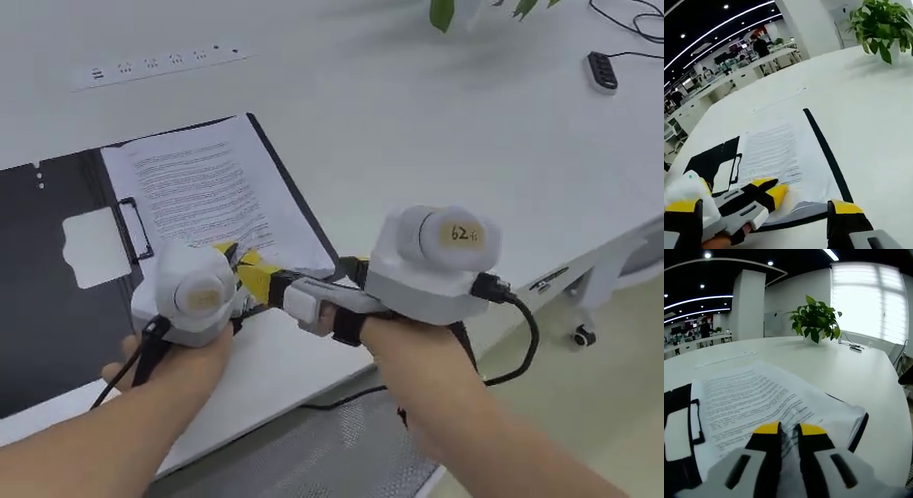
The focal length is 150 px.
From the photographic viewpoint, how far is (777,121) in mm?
427

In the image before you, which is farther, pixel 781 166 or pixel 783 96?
pixel 783 96

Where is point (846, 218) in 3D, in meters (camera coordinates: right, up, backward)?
(0.056, -0.080, -0.102)

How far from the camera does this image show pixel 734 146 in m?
0.422

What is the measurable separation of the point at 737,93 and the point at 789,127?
31.00 inches

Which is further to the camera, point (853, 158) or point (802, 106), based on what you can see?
point (802, 106)

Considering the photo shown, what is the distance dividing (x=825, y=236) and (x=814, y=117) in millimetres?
293

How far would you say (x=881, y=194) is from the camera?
167 mm

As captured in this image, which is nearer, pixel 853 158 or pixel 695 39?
pixel 853 158

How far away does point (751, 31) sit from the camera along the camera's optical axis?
555.7cm

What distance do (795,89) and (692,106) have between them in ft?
8.192

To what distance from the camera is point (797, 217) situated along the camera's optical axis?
184 millimetres

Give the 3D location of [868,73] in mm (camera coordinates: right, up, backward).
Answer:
(337, 215, -510)

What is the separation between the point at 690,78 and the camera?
4.816 m

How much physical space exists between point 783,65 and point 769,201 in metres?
4.963

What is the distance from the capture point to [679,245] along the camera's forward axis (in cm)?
4.8

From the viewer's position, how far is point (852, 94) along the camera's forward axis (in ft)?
1.382

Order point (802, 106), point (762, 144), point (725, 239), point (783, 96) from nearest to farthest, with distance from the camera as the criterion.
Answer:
1. point (725, 239)
2. point (762, 144)
3. point (802, 106)
4. point (783, 96)

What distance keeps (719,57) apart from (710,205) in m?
6.044

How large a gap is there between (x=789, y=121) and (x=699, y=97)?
8.565ft

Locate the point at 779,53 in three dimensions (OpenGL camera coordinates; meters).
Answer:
(-0.111, 1.343, -2.510)

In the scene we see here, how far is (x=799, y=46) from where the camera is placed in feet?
9.158

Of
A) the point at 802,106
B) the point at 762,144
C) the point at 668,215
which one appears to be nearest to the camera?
the point at 668,215
